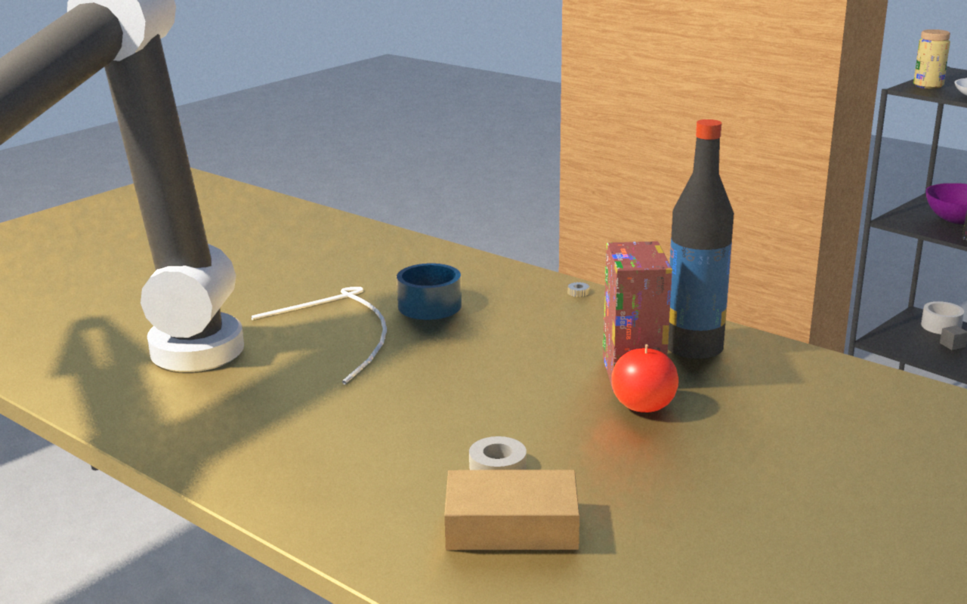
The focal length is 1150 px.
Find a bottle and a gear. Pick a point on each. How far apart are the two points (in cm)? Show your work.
Bottle: at (701, 253), depth ~ 142.6 cm
Gear: at (578, 289), depth ~ 166.9 cm
Difference across the image ~ 13.9 cm
Depth difference = 166.9 - 142.6 = 24.3 cm
Distance = sqrt(difference across the image**2 + depth difference**2) = sqrt(13.9**2 + 24.3**2) = 28.0 cm
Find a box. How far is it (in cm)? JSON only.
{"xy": [635, 300], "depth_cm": 136.0}
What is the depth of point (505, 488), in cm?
114.3
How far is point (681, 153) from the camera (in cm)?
329.0
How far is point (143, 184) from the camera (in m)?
1.397
